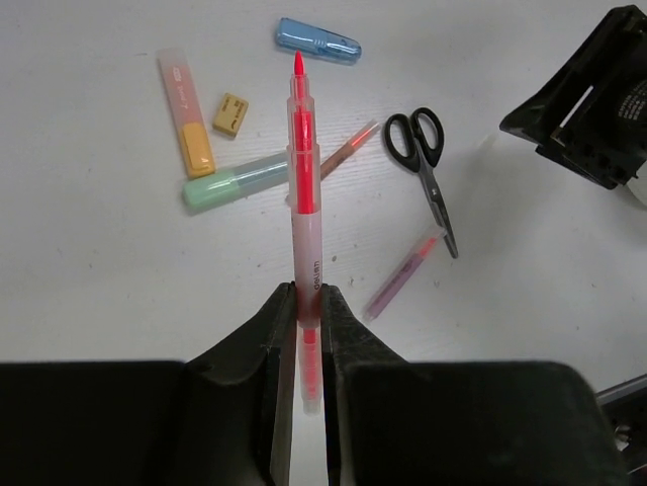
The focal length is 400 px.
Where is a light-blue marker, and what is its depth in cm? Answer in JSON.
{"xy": [317, 41], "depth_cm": 37.9}
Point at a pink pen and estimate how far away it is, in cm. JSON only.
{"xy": [303, 173], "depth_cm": 12.1}
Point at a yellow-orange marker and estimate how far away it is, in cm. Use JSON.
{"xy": [185, 112], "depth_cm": 34.6}
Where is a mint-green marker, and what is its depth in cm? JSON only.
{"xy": [234, 179], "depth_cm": 34.2}
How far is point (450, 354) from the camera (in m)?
0.391
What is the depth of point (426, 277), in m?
0.394
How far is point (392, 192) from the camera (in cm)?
39.5
